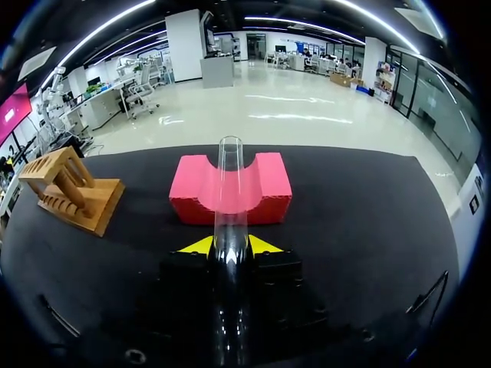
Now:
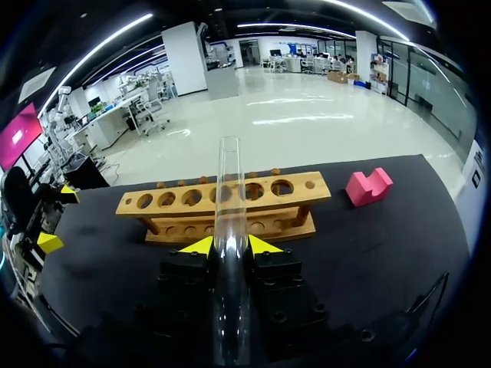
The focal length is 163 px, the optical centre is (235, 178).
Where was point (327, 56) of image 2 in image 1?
[334, 58]
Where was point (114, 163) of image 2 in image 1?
[99, 144]
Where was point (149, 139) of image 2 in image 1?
[138, 123]
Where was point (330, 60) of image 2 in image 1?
[335, 62]
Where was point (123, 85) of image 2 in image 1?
[121, 67]
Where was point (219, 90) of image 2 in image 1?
[213, 79]
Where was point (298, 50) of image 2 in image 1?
[304, 49]
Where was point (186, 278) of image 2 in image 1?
on the gripper
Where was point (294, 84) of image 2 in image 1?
[296, 82]
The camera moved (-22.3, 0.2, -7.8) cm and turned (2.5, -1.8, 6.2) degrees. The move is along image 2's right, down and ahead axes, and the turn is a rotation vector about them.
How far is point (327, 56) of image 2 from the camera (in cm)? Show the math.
Match in image 1: (334, 58)
Lens distortion: too large to triangulate
Depth by eye ≈ 430.7 cm
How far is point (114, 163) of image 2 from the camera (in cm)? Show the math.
Match in image 1: (99, 144)
Lens distortion: too large to triangulate
Depth by eye ≈ 208.1 cm
